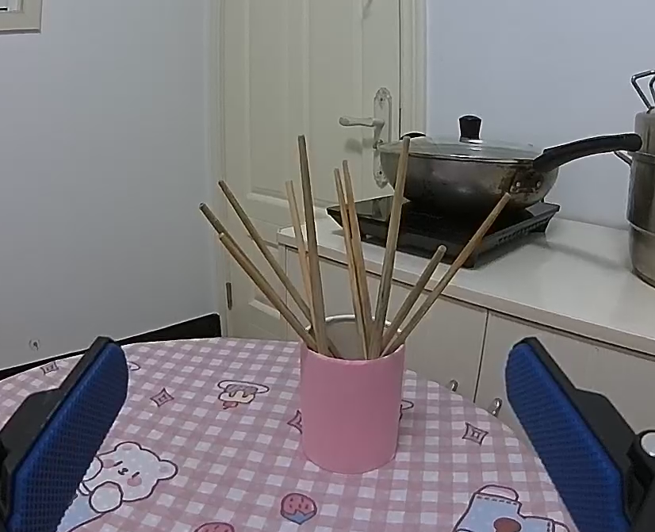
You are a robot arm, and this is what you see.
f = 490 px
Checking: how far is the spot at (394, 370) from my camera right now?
roughly 13.9 inches
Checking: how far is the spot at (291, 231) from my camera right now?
roughly 32.5 inches
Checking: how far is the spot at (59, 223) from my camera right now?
roughly 59.7 inches
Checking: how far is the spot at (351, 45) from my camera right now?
roughly 48.7 inches
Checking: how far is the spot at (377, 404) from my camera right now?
roughly 13.9 inches
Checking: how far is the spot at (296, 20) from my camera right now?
roughly 54.0 inches
